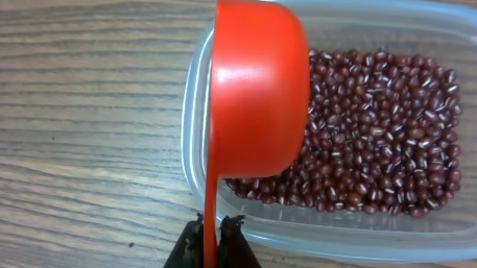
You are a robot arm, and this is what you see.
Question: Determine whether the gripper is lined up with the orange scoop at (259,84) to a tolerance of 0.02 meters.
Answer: no

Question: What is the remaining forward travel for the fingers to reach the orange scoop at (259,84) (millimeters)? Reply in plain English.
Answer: Looking down the gripper's axis, the fingertips are behind the orange scoop at (259,84) by 16 millimeters.

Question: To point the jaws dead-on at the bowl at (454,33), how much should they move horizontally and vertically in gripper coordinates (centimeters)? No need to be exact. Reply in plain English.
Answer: The sideways and vertical offset from the gripper's axis to the bowl at (454,33) is 11 centimeters to the right and 4 centimeters up.

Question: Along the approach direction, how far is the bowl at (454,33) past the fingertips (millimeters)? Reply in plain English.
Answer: Projected onto the approach axis, the distance from the fingertips to the bowl at (454,33) comes to 93 millimeters.

